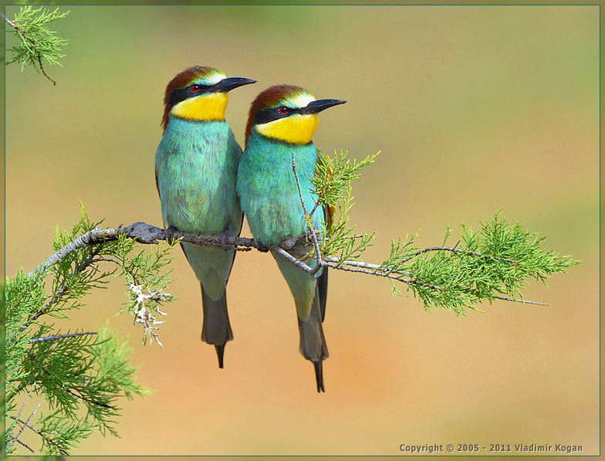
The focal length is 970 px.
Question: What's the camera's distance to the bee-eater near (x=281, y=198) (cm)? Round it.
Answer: Roughly 73 cm.

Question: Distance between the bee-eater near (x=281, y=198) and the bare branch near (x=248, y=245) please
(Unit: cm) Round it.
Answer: Roughly 5 cm.

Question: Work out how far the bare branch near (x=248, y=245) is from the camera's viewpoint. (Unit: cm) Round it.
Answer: Roughly 70 cm.

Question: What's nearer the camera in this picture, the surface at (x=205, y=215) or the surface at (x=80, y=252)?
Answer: The surface at (x=80, y=252).

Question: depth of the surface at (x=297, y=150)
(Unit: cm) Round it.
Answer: Roughly 74 cm.

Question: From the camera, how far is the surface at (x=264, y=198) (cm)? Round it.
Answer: Roughly 73 cm.

